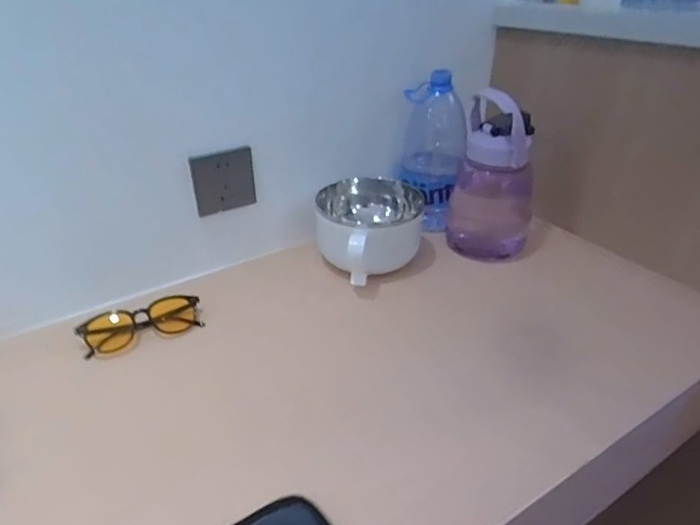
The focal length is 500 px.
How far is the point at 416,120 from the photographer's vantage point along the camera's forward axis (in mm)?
770

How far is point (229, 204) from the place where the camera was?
687mm

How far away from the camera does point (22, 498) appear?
428 mm

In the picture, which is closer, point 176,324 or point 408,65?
point 176,324

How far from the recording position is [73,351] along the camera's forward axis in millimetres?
574

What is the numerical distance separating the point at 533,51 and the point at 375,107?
0.303m

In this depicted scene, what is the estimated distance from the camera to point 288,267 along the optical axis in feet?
2.339

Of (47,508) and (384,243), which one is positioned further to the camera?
(384,243)

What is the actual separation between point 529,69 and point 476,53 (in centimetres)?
9.1

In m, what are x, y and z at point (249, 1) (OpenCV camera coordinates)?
(-0.191, -0.494, 0.945)

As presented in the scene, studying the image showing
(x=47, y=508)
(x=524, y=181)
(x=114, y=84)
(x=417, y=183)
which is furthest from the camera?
(x=114, y=84)

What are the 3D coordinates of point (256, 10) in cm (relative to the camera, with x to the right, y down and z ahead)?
(-17.8, -48.1, 95.4)

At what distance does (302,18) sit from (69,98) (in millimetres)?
451

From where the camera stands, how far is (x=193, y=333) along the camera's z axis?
2.025 ft

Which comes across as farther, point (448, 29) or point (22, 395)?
point (448, 29)

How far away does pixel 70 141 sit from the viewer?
0.862 metres

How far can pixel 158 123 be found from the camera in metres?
0.956

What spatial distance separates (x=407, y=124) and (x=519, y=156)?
0.185 m

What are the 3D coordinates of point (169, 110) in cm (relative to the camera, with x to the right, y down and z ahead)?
(-35.5, -29.9, 97.4)

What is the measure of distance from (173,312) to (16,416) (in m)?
0.194

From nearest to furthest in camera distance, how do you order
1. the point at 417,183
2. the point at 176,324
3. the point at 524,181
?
the point at 176,324 → the point at 524,181 → the point at 417,183

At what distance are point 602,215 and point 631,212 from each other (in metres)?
0.069

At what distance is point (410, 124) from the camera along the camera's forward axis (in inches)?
30.50
